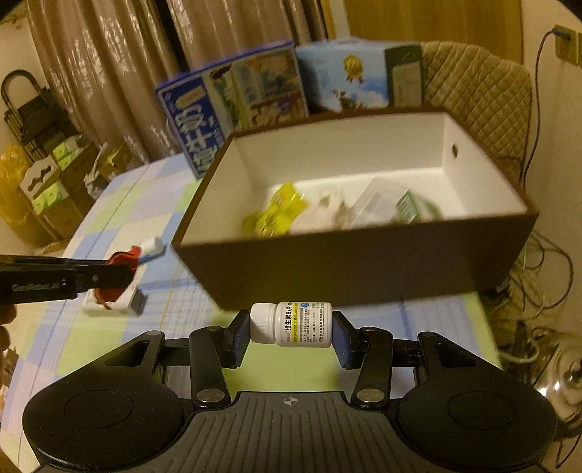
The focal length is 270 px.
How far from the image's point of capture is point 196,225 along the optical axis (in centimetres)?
28.6

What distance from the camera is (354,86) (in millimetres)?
430

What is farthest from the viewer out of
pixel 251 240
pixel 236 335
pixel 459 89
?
pixel 459 89

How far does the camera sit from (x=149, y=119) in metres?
1.465

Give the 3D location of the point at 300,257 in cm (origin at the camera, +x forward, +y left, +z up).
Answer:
(23.1, -0.9, -0.5)

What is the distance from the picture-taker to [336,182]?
44.1 cm

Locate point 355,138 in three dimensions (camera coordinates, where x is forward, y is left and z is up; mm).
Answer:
(389, -103, 177)

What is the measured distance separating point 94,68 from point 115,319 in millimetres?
1766

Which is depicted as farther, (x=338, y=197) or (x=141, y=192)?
(x=141, y=192)

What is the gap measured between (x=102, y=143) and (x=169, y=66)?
2.657ft

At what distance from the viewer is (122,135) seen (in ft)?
4.895

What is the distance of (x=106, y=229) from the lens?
21.22 inches

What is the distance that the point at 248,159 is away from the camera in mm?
434

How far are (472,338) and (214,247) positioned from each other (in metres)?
0.271

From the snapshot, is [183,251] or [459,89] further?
[459,89]

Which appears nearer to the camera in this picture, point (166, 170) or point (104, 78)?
point (166, 170)

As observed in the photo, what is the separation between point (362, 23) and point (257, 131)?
400 millimetres

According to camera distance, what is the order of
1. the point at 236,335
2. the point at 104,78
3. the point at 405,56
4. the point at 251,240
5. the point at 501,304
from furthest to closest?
1. the point at 104,78
2. the point at 501,304
3. the point at 405,56
4. the point at 251,240
5. the point at 236,335

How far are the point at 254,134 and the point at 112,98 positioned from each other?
1608 millimetres

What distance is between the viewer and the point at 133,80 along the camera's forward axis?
1.225 meters

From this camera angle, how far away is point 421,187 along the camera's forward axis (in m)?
0.391

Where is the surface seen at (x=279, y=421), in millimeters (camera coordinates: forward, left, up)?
(50, 2, -36)

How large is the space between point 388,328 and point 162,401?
0.829 feet
